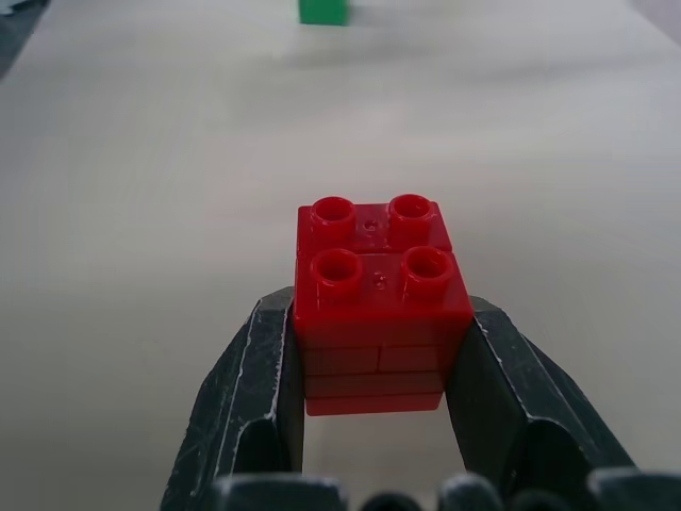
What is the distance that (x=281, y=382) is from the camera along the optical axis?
6.2 cm

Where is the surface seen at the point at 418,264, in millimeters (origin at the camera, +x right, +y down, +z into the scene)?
(15, 1, 76)

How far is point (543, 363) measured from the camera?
6.5 cm

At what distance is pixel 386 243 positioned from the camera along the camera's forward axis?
8.3 centimetres

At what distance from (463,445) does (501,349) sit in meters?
0.02

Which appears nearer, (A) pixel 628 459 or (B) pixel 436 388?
(A) pixel 628 459

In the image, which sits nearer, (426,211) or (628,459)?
(628,459)

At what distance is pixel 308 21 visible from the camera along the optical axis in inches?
9.78

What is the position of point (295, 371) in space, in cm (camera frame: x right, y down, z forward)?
(-0.7, 2.0, 7.3)

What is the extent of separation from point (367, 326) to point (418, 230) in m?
0.02

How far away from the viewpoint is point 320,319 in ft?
0.23

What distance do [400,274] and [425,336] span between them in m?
0.01

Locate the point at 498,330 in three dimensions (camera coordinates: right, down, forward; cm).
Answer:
(2.7, 1.2, 7.0)

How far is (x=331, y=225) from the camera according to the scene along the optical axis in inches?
3.20

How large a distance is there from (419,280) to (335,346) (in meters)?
0.02

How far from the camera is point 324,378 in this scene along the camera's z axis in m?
0.08

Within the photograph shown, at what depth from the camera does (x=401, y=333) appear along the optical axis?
2.94 inches

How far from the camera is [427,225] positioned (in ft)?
0.27

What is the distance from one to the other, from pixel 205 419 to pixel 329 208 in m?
0.05

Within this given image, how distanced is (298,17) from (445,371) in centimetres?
23.9

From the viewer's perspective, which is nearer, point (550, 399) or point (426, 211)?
point (550, 399)
